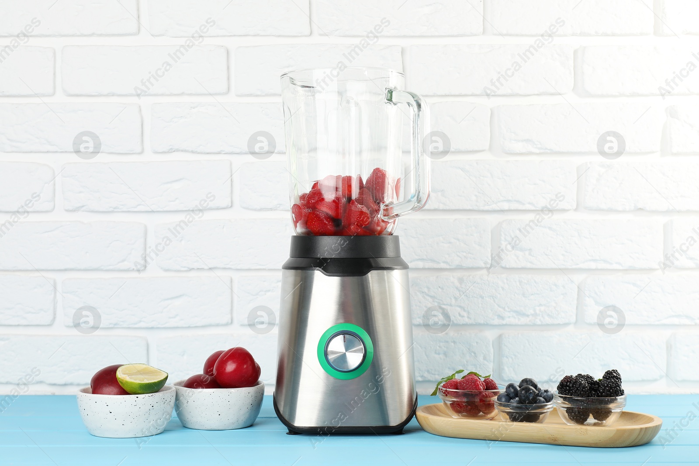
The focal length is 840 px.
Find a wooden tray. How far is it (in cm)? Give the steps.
Location: (541, 433)
Edge pixels: (417, 420), (656, 433)
Size in the image = sqrt((656 - 417)^2 + (433 - 420)^2) = 239 px
Real size: about 25.7 cm
Depth = focal length * real size / size in the image = 840 * 25.7 / 239 = 90.3 cm
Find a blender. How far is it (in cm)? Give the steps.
Location: (349, 249)
Edge pixels: (343, 431), (354, 67)
Size in the image = sqrt((354 - 343)^2 + (431 - 67)^2) = 364 px
Real size: about 40.4 cm
Depth = focal length * real size / size in the image = 840 * 40.4 / 364 = 93.2 cm
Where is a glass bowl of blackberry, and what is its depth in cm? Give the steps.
Location: (590, 399)
Edge pixels: (554, 403), (625, 395)
Size in the image = sqrt((625 - 554)^2 + (403 - 395)^2) = 71 px
Real size: about 7.9 cm
Depth = focal length * real size / size in the image = 840 * 7.9 / 71 = 93.5 cm
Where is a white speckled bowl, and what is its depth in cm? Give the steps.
Location: (126, 413)
Edge pixels: (80, 414), (172, 411)
Size in the image = sqrt((172 - 80)^2 + (414 - 411)^2) = 92 px
Real size: about 10.0 cm
Depth = focal length * real size / size in the image = 840 * 10.0 / 92 = 91.3 cm
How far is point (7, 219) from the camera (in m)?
1.162
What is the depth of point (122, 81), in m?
1.164
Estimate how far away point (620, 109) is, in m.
1.163
